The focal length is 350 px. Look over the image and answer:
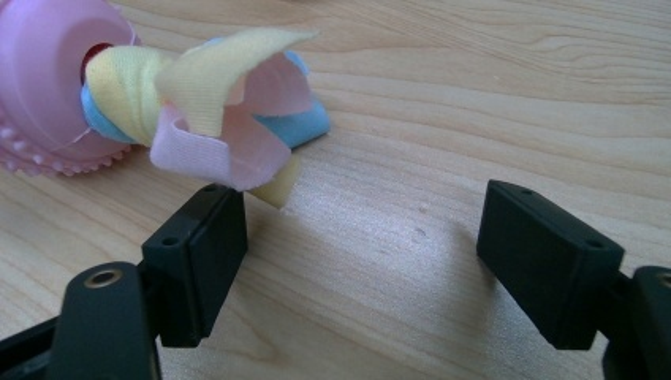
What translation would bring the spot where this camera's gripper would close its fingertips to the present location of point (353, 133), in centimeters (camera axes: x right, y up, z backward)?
(-0.2, 2.7, -1.1)

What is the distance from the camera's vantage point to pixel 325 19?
0.153 m

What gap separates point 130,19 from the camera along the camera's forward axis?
153 mm

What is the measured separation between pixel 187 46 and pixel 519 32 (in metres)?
0.143

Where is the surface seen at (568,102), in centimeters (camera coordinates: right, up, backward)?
(8.9, 3.3, -13.0)

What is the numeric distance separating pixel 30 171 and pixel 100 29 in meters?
0.042

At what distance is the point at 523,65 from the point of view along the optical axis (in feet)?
0.457

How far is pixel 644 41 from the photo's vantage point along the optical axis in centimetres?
14.6

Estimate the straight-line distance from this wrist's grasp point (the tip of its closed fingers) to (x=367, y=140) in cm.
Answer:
2.6

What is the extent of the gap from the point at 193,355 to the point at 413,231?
7.0 cm

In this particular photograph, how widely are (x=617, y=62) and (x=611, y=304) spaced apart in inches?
5.03

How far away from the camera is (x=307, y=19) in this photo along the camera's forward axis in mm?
153

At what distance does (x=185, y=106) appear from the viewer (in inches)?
2.48

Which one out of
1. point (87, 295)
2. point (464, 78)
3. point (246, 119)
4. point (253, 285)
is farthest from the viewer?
point (464, 78)

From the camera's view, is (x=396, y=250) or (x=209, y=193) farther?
(x=396, y=250)

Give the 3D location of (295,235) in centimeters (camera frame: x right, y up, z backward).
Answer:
(-1.2, -1.4, -10.5)

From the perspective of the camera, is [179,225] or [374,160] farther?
[374,160]

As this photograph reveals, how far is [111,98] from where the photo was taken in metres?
0.084

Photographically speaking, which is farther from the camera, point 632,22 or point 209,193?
point 632,22

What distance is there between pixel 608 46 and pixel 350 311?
0.507 ft

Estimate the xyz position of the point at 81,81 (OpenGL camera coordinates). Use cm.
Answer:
(-6.2, 2.6, -8.3)

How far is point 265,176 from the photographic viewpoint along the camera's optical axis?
0.074 metres

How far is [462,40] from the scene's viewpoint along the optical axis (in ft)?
0.481

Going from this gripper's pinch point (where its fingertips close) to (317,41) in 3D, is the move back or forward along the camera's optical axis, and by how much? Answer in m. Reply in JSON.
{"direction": "forward", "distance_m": 0.033}

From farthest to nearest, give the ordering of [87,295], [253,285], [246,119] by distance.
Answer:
[253,285], [246,119], [87,295]

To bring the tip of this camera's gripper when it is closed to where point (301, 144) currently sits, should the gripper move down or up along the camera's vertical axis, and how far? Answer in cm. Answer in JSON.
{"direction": "up", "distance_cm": 2.2}

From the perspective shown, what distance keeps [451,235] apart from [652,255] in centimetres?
5.9
